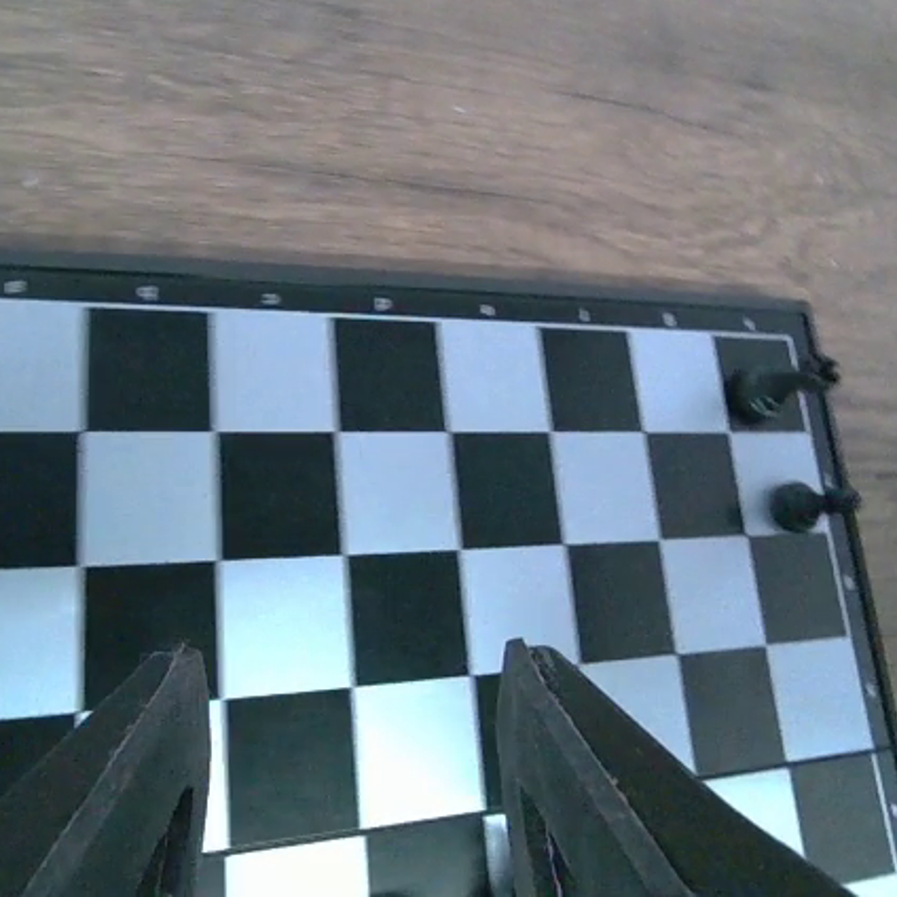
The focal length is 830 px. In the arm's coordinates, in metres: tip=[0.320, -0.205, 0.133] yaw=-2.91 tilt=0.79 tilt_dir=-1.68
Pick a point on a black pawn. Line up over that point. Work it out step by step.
Black pawn: pixel (796, 504)
Where the gripper would land: (211, 676)
Error right in the image ≈ 0.172 m
Error up in the image ≈ 0.045 m
Image right, in the arm's axes = (cos(yaw), sin(yaw)) = (cos(-2.91), sin(-2.91)) = (-0.973, -0.230)
Image up, in the arm's axes = (-sin(yaw), cos(yaw)) = (0.230, -0.973)
Move = error right × image right + error up × image up = 0.172 × (-0.973, -0.230) + 0.045 × (0.230, -0.973) = (-0.157, -0.083) m
New position = tip + move = (0.320, -0.205) + (-0.157, -0.083) = (0.163, -0.288) m
Distance to move = √((-0.157)² + (-0.083)²) = 0.178 m
Already lined up (within 0.02 m)? 0.178 ≥ 0.02, so no
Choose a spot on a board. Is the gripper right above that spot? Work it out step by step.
Board: pixel (339, 483)
Where the gripper would land: (211, 676)
Error right in the image ≈ 0.030 m
Error up in the image ≈ 0.046 m
Image right, in the arm's axes = (cos(yaw), sin(yaw)) = (cos(-2.91), sin(-2.91)) = (-0.973, -0.230)
Image up, in the arm's axes = (-sin(yaw), cos(yaw)) = (0.230, -0.973)
Move = error right × image right + error up × image up = 0.030 × (-0.973, -0.230) + 0.046 × (0.230, -0.973) = (-0.019, -0.052) m
New position = tip + move = (0.320, -0.205) + (-0.019, -0.052) = (0.301, -0.257) m
Distance to move = √((-0.019)² + (-0.052)²) = 0.055 m
Lined up (within 0.02 m)? 0.055 ≥ 0.02, so no
